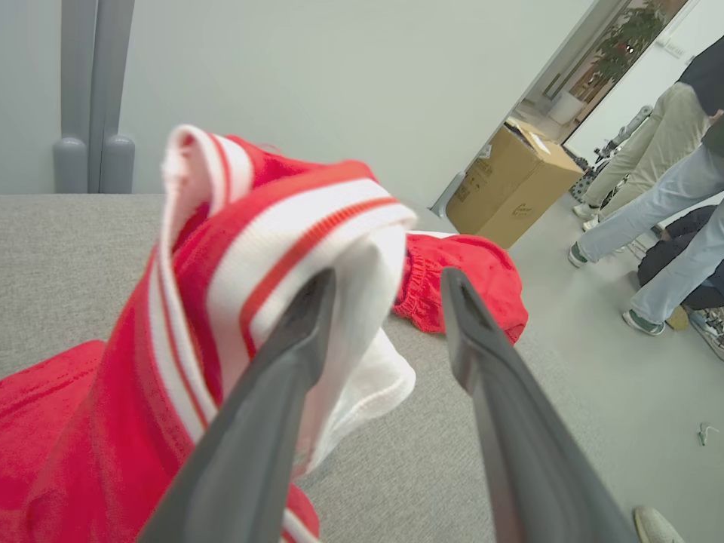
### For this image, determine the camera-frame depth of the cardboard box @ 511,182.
Approximately 1045 millimeters.

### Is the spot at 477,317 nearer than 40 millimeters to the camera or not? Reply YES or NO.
NO

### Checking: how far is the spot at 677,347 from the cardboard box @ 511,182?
My estimate is 1691 millimeters.

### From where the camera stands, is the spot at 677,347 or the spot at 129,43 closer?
That would be the spot at 129,43.

